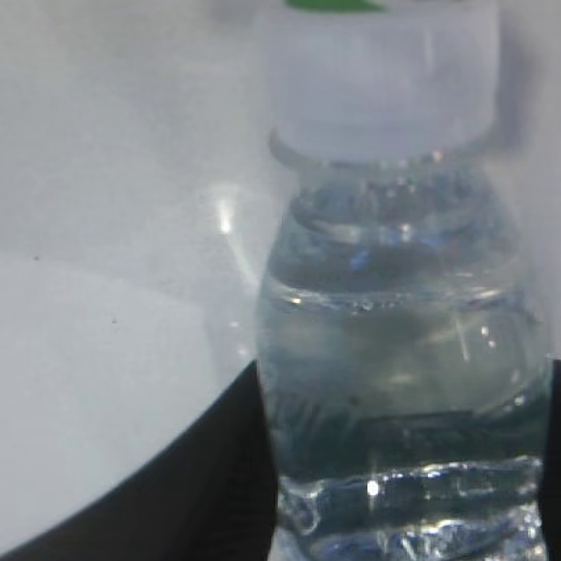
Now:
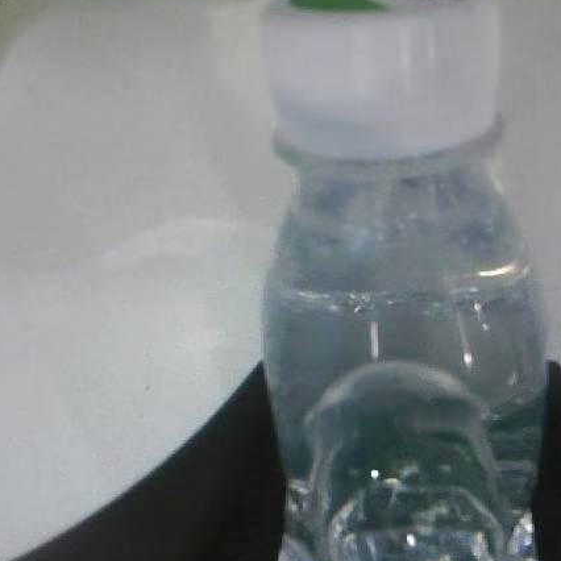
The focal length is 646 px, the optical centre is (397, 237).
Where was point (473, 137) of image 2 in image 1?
moved
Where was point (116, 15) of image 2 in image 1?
out of view
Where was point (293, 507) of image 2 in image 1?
moved
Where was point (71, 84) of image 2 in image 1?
out of view
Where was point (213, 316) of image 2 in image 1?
[112, 161]
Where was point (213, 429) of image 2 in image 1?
on the gripper
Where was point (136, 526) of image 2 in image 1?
on the gripper
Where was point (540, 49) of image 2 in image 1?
out of view
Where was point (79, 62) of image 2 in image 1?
out of view
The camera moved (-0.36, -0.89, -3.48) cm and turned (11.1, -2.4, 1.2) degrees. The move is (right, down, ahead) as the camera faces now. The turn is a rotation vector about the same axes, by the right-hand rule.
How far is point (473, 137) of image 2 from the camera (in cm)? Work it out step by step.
Same point in image 1: it moved, so can't triangulate
Depth by eye ≈ 12.3 cm
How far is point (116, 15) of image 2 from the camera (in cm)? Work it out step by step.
Same point in image 1: out of view, so can't triangulate
Depth by eye ≈ 14.0 cm
